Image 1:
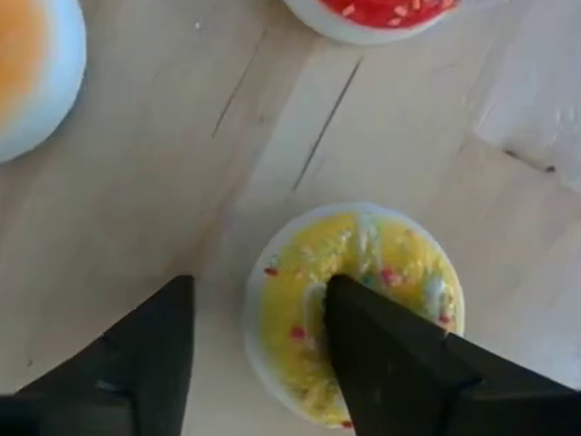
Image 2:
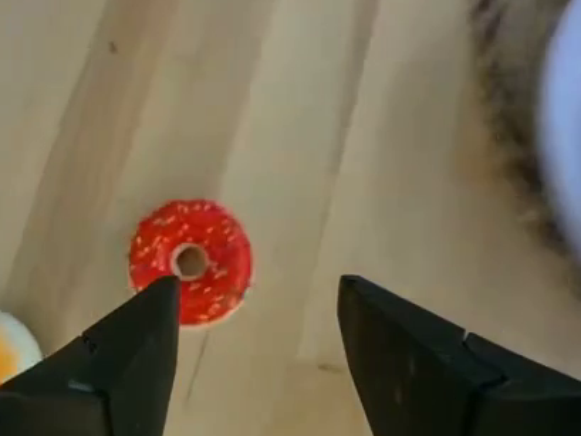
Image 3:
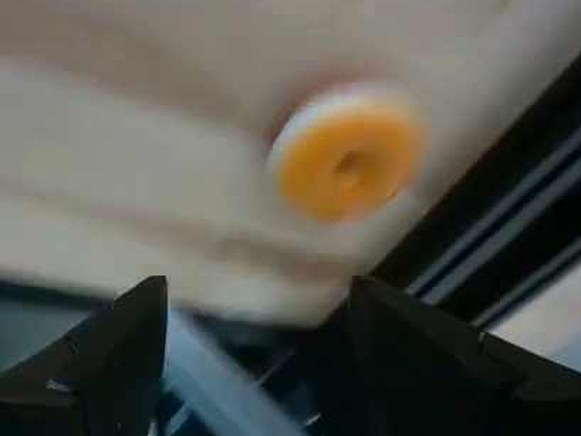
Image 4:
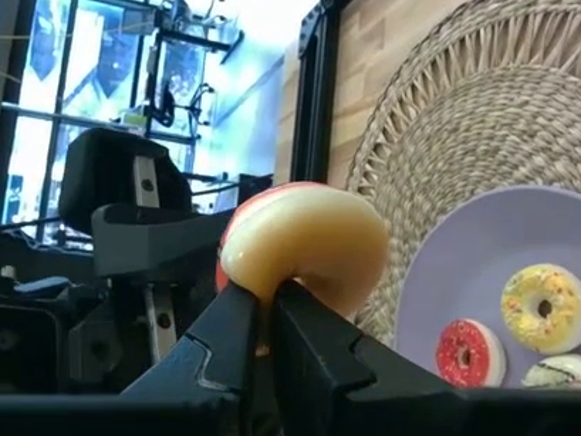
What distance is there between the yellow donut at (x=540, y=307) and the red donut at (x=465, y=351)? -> The red donut at (x=465, y=351) lies at a distance from the yellow donut at (x=540, y=307) of about 5.6 centimetres.
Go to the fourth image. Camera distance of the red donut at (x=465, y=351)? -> The range from the camera to the red donut at (x=465, y=351) is 31.5 centimetres.
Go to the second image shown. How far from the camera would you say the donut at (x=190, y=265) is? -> The depth of the donut at (x=190, y=265) is 17.0 centimetres.
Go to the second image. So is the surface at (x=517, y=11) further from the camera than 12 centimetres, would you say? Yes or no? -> Yes.
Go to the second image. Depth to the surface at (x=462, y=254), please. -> From where the picture was taken, the surface at (x=462, y=254) is about 19.7 centimetres away.
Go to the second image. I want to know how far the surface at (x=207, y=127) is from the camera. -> Seen from the camera, the surface at (x=207, y=127) lies at a depth of 20.0 centimetres.
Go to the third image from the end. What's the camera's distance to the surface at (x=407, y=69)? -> The distance between the lens and the surface at (x=407, y=69) is 21.6 centimetres.
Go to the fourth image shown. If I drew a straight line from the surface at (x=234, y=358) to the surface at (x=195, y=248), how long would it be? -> The surface at (x=234, y=358) and the surface at (x=195, y=248) sit about 8.1 centimetres from each other.
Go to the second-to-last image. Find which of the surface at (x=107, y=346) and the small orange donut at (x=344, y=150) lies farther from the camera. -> Of the surface at (x=107, y=346) and the small orange donut at (x=344, y=150), the one farther from the camera is the small orange donut at (x=344, y=150).
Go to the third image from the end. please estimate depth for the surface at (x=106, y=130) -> Looking through the camera, the surface at (x=106, y=130) is about 19.5 centimetres away.
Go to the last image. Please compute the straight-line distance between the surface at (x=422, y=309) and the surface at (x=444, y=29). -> Taking depth into account, the surface at (x=422, y=309) and the surface at (x=444, y=29) are 24.0 centimetres apart.
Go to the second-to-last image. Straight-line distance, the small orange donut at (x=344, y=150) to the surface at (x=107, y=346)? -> Going straight from the small orange donut at (x=344, y=150) to the surface at (x=107, y=346) covers 11.8 centimetres.
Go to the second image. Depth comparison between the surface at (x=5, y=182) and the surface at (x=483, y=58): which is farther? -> Of the surface at (x=5, y=182) and the surface at (x=483, y=58), the one with the larger depth is the surface at (x=483, y=58).
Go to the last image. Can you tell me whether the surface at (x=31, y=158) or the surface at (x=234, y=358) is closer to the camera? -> Checking the surface at (x=31, y=158) against the surface at (x=234, y=358), the one with less depth is the surface at (x=234, y=358).
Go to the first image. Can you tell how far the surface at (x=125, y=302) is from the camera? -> Relative to the camera, the surface at (x=125, y=302) sits at a depth of 9.9 centimetres.
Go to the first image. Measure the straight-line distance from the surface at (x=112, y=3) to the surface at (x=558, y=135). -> As the crow flies, the surface at (x=112, y=3) to the surface at (x=558, y=135) is 11.2 centimetres.
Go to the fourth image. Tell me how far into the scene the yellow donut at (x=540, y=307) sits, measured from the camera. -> Along the camera's viewing axis, the yellow donut at (x=540, y=307) is 28.4 centimetres out.
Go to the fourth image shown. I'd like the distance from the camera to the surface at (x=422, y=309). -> The distance between the lens and the surface at (x=422, y=309) is 37.0 centimetres.
